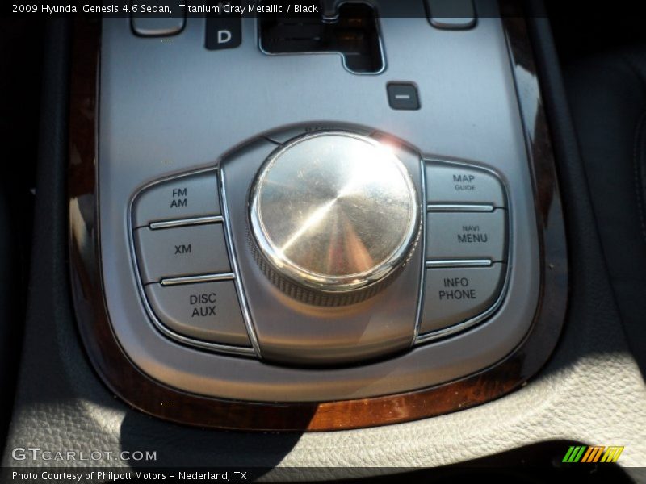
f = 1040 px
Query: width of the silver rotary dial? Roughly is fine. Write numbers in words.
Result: Five centimetres
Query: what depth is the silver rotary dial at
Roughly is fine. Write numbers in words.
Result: Twenty-nine centimetres
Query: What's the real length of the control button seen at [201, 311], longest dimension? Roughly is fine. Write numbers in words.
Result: Three centimetres
